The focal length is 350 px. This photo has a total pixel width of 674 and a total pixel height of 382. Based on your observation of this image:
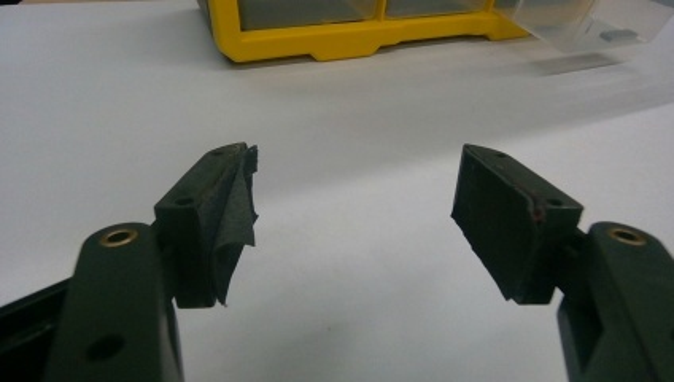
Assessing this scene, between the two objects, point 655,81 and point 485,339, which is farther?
point 655,81

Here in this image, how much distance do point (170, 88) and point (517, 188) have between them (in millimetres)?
235

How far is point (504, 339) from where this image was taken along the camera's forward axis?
133 millimetres

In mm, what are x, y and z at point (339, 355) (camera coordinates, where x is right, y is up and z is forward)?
(1, -59, 124)

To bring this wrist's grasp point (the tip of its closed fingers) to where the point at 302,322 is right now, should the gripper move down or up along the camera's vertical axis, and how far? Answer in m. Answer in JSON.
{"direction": "down", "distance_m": 0.055}

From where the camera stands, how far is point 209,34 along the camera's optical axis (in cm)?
31.0

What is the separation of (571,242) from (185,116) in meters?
0.213

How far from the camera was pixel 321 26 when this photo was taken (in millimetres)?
276

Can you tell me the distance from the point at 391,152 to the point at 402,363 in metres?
0.122

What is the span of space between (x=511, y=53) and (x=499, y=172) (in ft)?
1.001

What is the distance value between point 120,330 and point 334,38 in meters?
0.270

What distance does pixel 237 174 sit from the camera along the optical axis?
0.322ft

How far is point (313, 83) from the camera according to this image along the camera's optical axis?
26.2 cm

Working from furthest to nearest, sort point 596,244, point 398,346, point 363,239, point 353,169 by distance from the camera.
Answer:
point 353,169 > point 363,239 > point 398,346 > point 596,244

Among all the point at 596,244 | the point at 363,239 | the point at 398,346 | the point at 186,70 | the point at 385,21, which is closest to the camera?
the point at 596,244

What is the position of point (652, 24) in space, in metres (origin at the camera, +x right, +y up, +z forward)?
(0.277, 0.146, 0.302)

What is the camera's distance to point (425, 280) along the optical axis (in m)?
0.149

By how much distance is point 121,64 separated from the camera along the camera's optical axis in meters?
0.258

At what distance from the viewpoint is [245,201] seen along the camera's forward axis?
102mm

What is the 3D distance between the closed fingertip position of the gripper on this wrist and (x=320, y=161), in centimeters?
9.3

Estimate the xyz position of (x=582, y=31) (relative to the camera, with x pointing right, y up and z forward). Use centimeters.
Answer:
(19.5, 12.7, 27.2)

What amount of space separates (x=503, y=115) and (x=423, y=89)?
0.061m

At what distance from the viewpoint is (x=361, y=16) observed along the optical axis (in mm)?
288

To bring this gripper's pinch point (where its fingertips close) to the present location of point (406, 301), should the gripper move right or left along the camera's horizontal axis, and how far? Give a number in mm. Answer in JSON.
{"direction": "right", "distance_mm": 24}

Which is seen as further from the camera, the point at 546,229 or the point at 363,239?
the point at 363,239

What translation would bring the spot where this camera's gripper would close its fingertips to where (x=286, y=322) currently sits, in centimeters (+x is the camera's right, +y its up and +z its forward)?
(-2.4, -5.5, 2.4)

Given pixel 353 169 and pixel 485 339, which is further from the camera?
pixel 353 169
